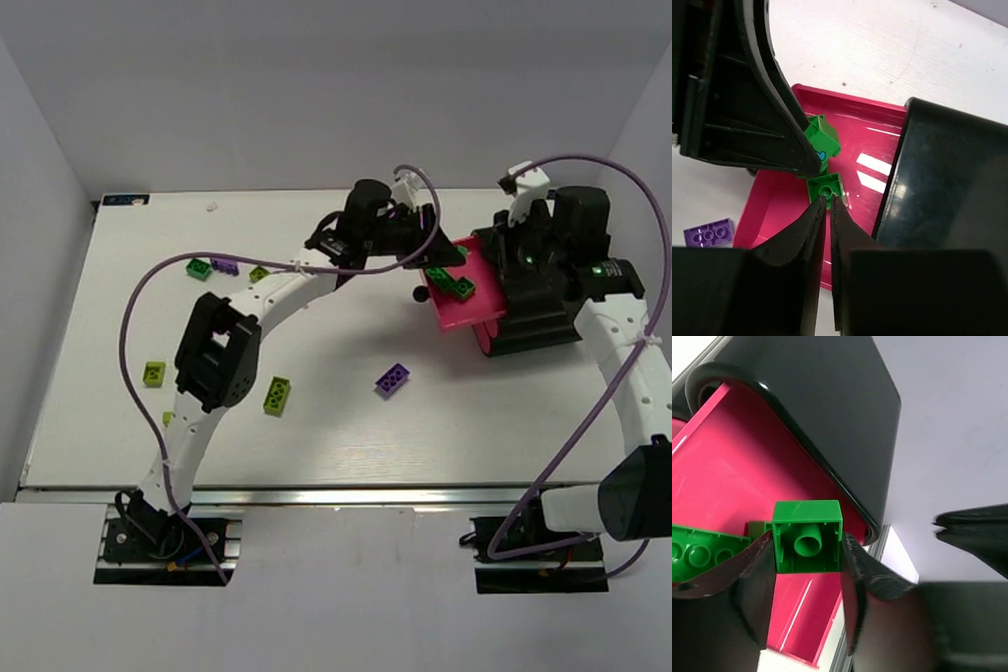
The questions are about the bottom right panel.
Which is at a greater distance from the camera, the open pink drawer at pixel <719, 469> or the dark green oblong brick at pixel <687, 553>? The open pink drawer is deeper.
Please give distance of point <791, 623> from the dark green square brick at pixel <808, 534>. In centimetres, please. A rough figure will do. Looks like 13 cm.
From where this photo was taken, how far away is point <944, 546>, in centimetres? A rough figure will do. It's roughly 70 cm from the lens.
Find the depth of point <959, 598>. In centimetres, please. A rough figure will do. Somewhere near 3 cm.
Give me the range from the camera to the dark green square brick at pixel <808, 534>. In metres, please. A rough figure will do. Maybe 0.13 m.
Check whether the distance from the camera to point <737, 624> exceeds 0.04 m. yes
